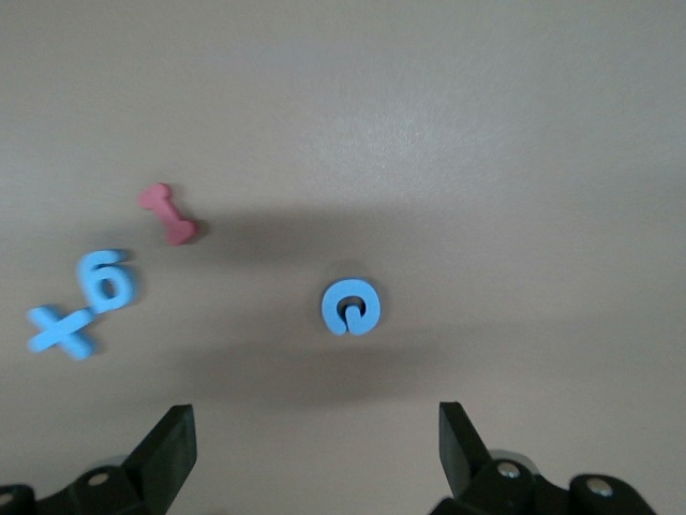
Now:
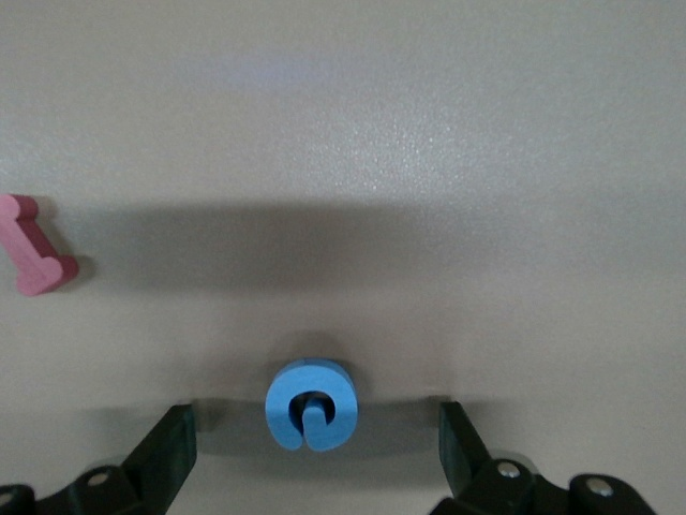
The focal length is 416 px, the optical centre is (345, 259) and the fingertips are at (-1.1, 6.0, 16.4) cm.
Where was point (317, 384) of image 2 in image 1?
[355, 291]
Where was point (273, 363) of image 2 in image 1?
[325, 281]
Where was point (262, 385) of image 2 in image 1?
[317, 296]
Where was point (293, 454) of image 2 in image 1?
[339, 339]
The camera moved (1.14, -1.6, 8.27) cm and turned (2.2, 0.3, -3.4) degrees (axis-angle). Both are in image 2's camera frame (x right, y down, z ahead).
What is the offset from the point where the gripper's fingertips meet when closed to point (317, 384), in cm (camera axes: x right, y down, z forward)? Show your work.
Same point in image 1: (355, 291)
Lens distortion: small
Without the rotation = (355, 291) rotated by (-2.2, -0.3, 3.4) degrees = (350, 308)
Disparity in y = 308 − 384 = -76 px
Pixels from centre = 308 − 259 = 49 px
Depth = (focal length × move down − pixels from centre × move ahead) ÷ disparity = (416 × (-1.6) − 49 × 8.27) ÷ (-76) = (-665.6 − 405.23) ÷ (-76) = -1070.83 ÷ (-76) = 14.1 cm
Right of the camera = (x − centre x) × depth ÷ focal length = (317 − 345) × 14.1 ÷ 416 = -0.9 cm
Down from the camera = (y − centre y) × depth ÷ focal length = (384 − 259) × 14.1 ÷ 416 = 4.2 cm
Offset = (right, down, depth) − fingertips = (-0.9, 4.2, 14.1) − (-1.1, 6.0, 16.4) = (0.2, -1.8, -2.3) cm
Is that point where the fingertips would close? no
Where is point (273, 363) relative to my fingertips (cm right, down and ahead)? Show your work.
Same point in image 1: (325, 281)
Lens distortion: small
Without the rotation = (325, 281) rotated by (-2.2, -0.3, 3.4) degrees = (321, 296)
Disparity in y = 296 − 363 = -67 px
Pixels from centre = 296 − 259 = 37 px
Depth = (focal length × move down − pixels from centre × move ahead) ÷ disparity = (416 × (-1.6) − 37 × 8.27) ÷ (-67) = (-665.6 − 305.99) ÷ (-67) = -971.59 ÷ (-67) = 14.5 cm
Right of the camera = (x − centre x) × depth ÷ focal length = (273 − 345) × 14.5 ÷ 416 = -2.5 cm
Down from the camera = (y − centre y) × depth ÷ focal length = (363 − 259) × 14.5 ÷ 416 = 3.6 cm
Offset = (right, down, depth) − fingertips = (-2.5, 3.6, 14.5) − (-1.1, 6.0, 16.4) = (-1.4, -2.4, -1.9) cm
Is that point where the fingertips would close? no
